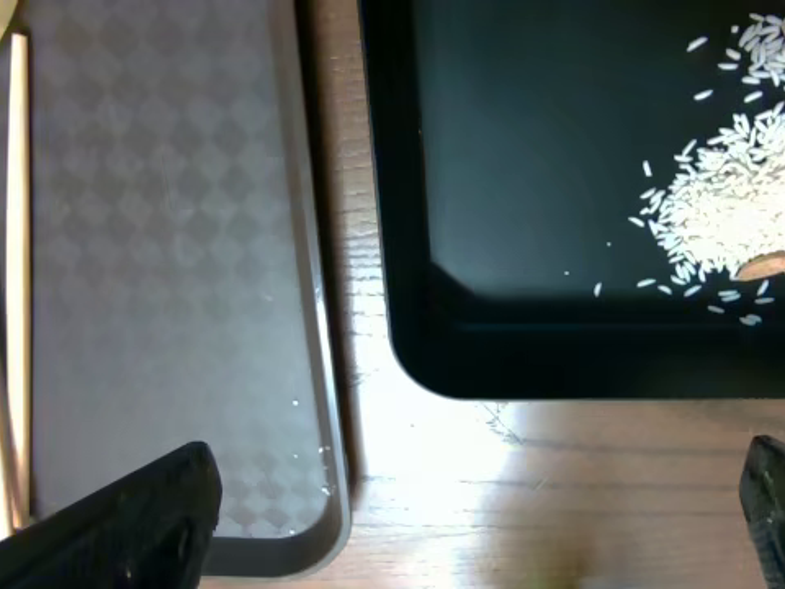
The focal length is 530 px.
Horizontal alignment with the black tray at (530, 92) requires moving which way, left or right?
1) left
2) right
=> 2
How far must you still advance to be level with the black tray at (530, 92)?
1) 0.075 meters
2) 0.130 meters
3) 0.043 meters
4) 0.025 meters
=> 2
